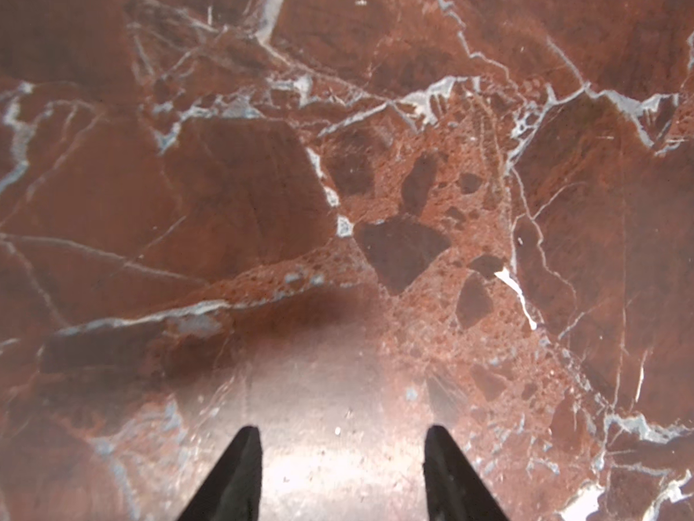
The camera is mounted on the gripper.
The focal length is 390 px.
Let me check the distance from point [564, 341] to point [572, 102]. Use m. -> 0.083
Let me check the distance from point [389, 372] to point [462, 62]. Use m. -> 0.098
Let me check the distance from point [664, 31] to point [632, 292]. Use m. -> 0.094
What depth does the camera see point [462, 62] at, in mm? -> 122
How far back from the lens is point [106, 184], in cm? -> 10.1
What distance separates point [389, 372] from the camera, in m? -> 0.133
